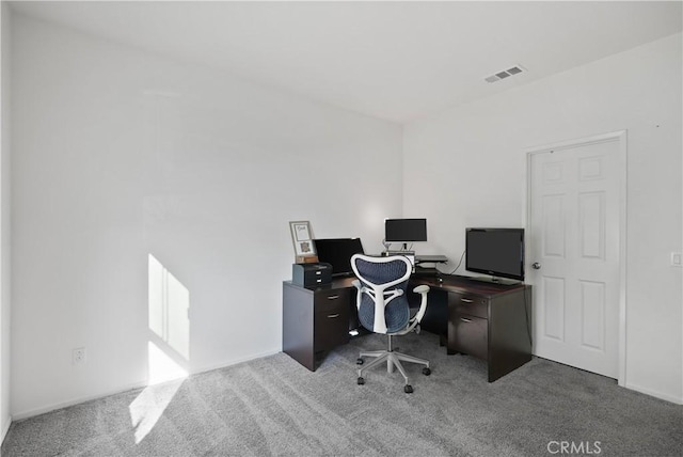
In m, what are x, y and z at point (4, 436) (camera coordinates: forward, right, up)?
(2.09, -2.15, -1.32)

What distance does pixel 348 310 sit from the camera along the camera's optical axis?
3.34 meters

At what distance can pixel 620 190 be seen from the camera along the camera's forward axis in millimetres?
2834

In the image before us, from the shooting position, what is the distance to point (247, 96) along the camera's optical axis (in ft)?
11.1

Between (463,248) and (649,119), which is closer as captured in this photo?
(649,119)

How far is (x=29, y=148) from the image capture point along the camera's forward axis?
2.35 metres

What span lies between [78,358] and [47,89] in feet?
6.62

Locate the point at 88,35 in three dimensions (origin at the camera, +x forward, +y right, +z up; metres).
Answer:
(2.57, -1.98, 1.51)

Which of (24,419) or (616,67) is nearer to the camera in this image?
(24,419)

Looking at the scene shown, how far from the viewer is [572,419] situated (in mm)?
2309

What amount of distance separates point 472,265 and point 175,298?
9.84ft

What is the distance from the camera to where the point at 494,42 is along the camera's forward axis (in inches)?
105

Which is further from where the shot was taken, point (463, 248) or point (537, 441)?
point (463, 248)

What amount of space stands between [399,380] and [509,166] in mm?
2538

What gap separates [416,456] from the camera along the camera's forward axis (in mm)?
1930

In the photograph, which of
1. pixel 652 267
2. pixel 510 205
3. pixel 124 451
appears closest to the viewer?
pixel 124 451

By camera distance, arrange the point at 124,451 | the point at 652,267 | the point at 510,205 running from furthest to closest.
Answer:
the point at 510,205 > the point at 652,267 > the point at 124,451

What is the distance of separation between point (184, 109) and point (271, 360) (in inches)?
101

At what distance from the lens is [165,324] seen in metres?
2.87

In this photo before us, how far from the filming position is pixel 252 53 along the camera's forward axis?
9.38 feet

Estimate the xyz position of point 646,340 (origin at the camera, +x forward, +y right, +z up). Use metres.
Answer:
(2.69, 2.50, -0.91)

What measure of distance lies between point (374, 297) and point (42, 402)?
8.50ft

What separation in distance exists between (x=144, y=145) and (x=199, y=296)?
1404 mm
